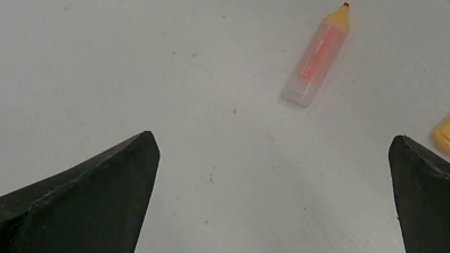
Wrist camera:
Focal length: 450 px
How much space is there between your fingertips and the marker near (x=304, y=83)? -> 20.8 cm
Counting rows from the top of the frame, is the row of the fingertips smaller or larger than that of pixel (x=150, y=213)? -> smaller
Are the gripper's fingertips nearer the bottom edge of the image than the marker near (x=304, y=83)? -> yes
